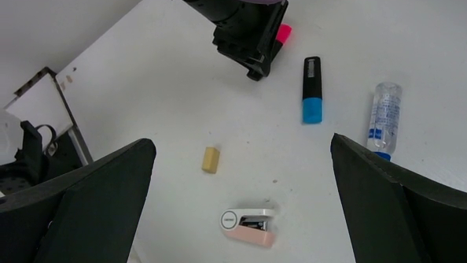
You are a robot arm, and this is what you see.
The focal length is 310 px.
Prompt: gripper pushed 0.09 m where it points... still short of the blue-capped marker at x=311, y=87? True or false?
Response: True

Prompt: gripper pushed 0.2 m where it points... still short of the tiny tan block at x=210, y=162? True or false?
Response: False

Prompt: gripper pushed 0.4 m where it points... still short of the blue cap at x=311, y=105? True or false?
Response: False

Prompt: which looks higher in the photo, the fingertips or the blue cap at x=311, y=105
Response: The blue cap at x=311, y=105

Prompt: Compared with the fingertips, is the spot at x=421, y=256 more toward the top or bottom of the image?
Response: Bottom

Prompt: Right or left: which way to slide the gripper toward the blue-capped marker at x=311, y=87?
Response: Right

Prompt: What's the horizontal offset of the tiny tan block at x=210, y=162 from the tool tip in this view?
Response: Left: 5.3 cm

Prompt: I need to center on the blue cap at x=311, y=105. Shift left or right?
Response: Right

